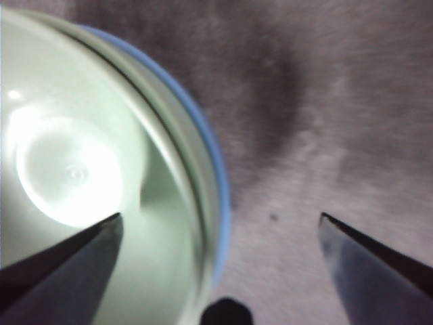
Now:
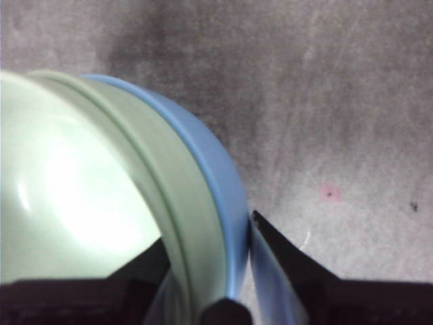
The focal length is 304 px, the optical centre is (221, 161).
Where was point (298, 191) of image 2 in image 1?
out of view
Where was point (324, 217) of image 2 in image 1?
out of view
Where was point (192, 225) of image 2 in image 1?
moved
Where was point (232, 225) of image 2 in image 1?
moved
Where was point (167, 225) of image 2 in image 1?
moved
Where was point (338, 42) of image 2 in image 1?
out of view
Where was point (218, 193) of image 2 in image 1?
moved
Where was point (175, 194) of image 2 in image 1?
moved
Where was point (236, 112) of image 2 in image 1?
out of view
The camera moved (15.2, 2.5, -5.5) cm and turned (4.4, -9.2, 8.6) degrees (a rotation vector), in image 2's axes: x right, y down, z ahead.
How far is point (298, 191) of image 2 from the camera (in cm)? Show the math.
Match in image 1: out of view, so can't triangulate
Estimated depth ≈ 16.2 cm
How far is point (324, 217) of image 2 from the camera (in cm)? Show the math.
Match in image 1: out of view, so can't triangulate
Estimated depth ≈ 16.0 cm
